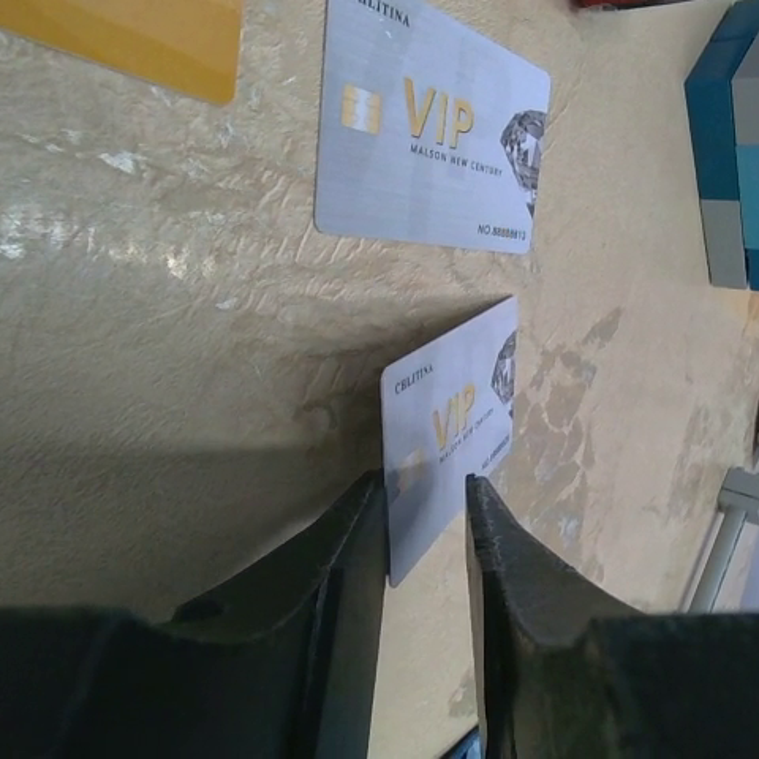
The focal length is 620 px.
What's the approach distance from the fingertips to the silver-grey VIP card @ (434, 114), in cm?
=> around 6.9cm
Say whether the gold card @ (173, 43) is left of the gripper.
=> yes
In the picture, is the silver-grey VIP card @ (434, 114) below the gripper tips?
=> no
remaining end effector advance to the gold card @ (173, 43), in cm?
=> around 2.8cm
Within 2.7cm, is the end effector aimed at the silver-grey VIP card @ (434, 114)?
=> no
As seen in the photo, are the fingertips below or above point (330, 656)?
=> above
